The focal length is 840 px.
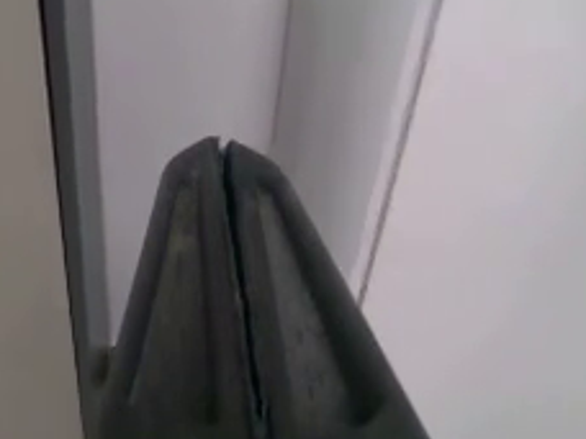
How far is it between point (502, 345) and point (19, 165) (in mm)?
429

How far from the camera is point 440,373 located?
743 mm

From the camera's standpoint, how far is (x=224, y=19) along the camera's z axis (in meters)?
0.85

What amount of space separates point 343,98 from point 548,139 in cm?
15.2

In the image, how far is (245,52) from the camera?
2.900 feet

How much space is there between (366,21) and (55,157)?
22.4 centimetres

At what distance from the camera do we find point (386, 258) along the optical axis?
0.61 metres

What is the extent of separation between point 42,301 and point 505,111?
0.34 metres

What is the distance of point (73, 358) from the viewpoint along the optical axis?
0.65 m

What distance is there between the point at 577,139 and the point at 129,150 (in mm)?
541

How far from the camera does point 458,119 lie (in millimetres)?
527

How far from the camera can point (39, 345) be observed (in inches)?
24.84

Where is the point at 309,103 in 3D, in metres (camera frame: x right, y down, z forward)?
(0.010, -0.103, 0.759)

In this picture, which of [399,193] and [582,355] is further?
[582,355]

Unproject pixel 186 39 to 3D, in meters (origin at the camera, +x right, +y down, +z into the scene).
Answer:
(-0.114, -0.185, 0.860)

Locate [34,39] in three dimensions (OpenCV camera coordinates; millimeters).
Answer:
(-142, -98, 442)

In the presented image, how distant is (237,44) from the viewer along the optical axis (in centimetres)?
87.4

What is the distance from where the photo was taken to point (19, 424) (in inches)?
28.05

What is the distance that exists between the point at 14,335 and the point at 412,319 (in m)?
0.31
